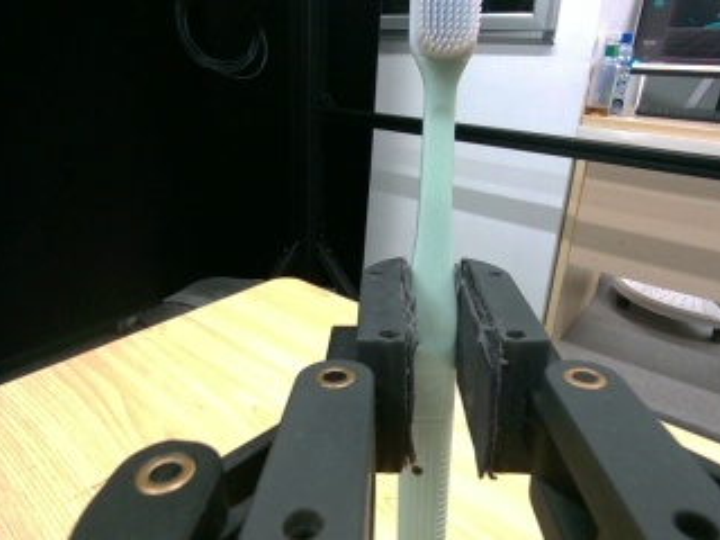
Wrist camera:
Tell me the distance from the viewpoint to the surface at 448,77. Approx. 9.8 centimeters.
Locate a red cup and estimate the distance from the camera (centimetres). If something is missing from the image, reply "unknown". unknown
